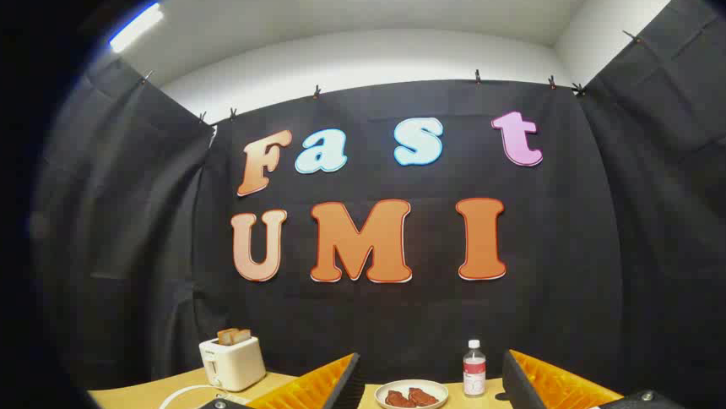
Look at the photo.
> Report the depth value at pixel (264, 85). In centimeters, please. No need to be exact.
I'd say 159 centimeters.
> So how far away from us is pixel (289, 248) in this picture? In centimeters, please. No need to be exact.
I'd estimate 104 centimeters.
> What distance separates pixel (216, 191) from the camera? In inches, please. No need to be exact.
Pixel (216, 191) sits about 49 inches away.
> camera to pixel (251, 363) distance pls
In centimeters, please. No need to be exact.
69 centimeters.
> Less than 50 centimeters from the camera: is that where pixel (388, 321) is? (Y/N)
N
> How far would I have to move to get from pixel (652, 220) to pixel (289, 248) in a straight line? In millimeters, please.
Around 1342 millimeters.
